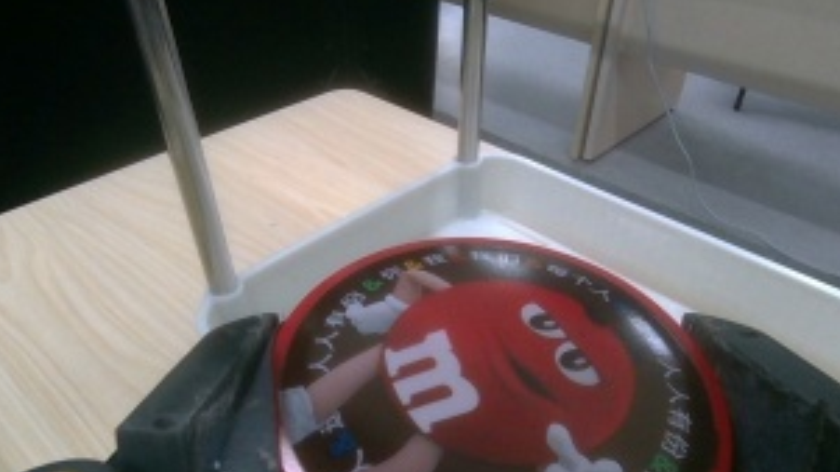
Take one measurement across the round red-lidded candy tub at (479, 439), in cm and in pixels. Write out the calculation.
Actual size ≈ 5.8 cm
Endpoints: (280, 439), (729, 439)
Size in the image = 729 - 280 = 449 px
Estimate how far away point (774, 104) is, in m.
2.28
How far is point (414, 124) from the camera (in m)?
0.56
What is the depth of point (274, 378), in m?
0.08
